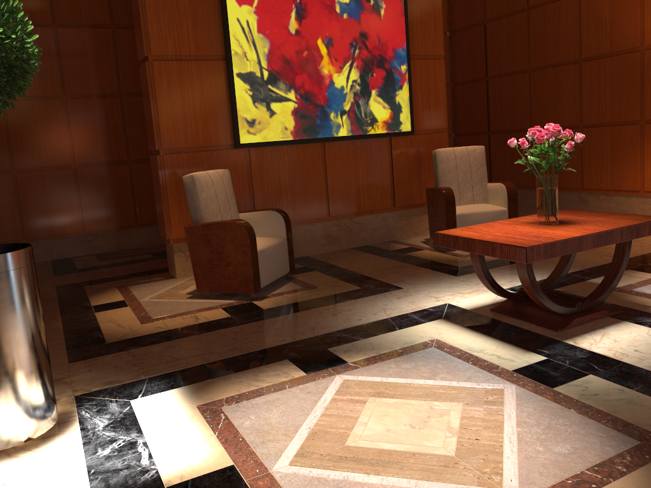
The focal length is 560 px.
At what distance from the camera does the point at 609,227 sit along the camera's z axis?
123 inches

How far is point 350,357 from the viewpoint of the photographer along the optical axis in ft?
9.66

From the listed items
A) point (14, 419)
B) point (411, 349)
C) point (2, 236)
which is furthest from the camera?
point (2, 236)

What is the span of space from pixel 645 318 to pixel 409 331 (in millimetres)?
1327

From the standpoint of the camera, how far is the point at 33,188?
6431 millimetres

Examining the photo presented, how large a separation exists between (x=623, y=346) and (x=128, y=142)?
585 centimetres

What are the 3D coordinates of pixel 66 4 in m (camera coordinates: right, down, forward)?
(-2.95, -2.47, 6.42)

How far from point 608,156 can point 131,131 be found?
5.76m

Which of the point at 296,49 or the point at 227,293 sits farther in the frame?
the point at 296,49

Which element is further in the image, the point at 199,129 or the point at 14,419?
the point at 199,129

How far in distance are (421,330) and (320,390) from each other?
0.92 meters

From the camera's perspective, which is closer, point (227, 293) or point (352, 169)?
point (227, 293)

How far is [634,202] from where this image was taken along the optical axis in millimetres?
6589

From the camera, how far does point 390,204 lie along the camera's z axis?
607 centimetres

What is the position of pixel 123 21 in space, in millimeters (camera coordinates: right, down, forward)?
(-2405, -2387, 6713)

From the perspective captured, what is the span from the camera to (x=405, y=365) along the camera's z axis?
2.78 meters

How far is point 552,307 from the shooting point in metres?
3.10

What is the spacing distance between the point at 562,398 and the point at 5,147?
20.4 feet

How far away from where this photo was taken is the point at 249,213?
4.83m

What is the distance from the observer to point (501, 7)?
7.91 metres

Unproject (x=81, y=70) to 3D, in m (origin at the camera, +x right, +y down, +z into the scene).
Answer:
(-2.84, -1.76, 6.55)

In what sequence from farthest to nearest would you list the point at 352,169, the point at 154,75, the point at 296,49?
the point at 352,169, the point at 296,49, the point at 154,75

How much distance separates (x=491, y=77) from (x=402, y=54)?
9.58 feet
